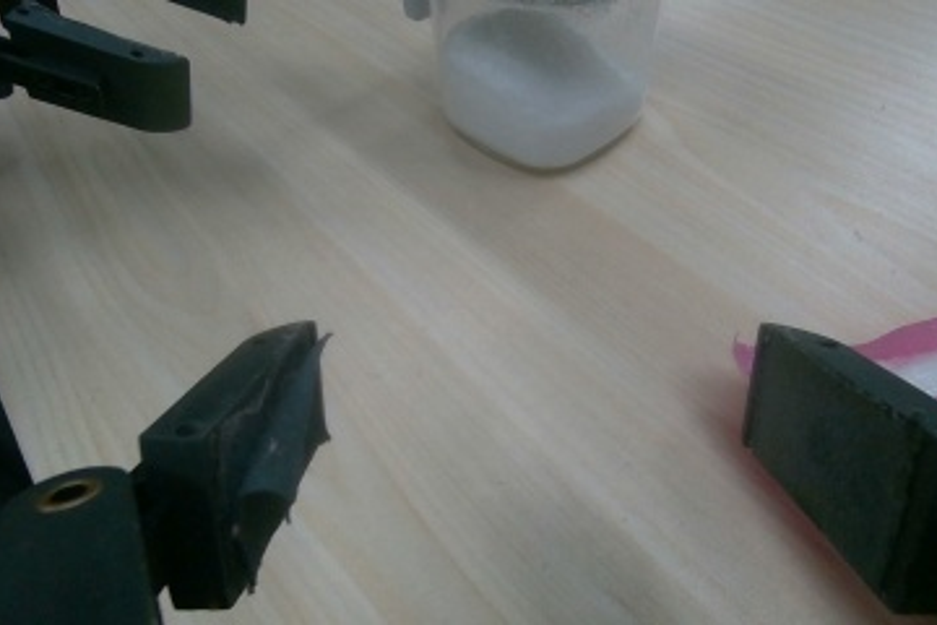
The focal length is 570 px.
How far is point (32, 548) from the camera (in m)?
0.055
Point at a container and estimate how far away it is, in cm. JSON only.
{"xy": [545, 58], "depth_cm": 18.6}
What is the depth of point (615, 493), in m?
0.146
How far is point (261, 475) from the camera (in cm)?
7.2
